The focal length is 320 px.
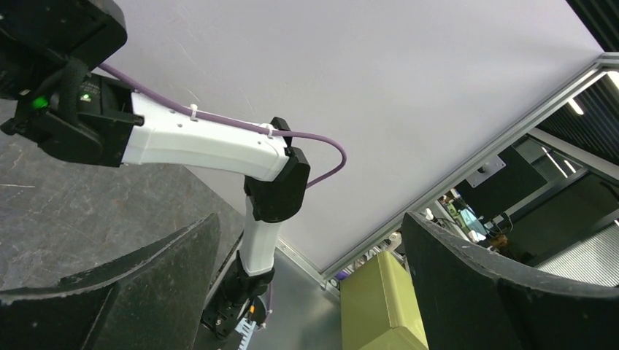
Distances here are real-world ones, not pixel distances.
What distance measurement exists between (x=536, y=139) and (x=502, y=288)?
6.557 meters

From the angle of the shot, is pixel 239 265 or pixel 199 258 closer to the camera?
pixel 199 258

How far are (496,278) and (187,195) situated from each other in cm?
85.1

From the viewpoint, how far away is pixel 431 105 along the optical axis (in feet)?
2.652

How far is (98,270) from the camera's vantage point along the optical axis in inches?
3.17

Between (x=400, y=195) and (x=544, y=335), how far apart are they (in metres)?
0.876

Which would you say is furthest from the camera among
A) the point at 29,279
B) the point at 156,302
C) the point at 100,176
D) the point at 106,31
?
the point at 100,176

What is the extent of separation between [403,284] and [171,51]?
36.15 inches

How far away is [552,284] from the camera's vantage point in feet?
0.209

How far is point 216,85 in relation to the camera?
0.848 m

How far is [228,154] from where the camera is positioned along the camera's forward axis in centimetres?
35.9

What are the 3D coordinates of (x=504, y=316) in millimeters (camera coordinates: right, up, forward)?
(42, -31, 69)

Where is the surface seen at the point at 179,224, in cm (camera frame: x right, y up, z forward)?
(-32.0, -11.5, 74.8)

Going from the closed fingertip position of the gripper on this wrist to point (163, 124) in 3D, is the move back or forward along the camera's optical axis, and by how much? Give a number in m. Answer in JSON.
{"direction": "forward", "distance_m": 0.148}

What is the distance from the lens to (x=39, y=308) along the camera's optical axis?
50 mm

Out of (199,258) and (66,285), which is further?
(199,258)

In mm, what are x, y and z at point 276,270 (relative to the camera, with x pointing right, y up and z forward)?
(-108, -265, 888)

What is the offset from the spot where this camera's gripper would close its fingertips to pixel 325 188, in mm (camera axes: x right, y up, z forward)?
(35, -18, 776)

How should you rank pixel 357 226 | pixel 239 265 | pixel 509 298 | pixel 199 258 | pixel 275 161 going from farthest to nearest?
1. pixel 357 226
2. pixel 239 265
3. pixel 275 161
4. pixel 199 258
5. pixel 509 298

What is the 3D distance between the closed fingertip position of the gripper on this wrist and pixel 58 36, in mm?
220

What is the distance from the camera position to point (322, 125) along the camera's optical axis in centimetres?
85.7

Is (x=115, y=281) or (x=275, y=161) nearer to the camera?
(x=115, y=281)

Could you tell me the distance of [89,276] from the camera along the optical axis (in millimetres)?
76

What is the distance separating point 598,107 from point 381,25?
15.242 ft

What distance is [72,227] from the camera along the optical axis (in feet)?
1.845

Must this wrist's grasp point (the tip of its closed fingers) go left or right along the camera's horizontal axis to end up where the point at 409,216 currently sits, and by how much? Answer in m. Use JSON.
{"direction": "right", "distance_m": 0.043}

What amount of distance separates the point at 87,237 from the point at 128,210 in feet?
0.356
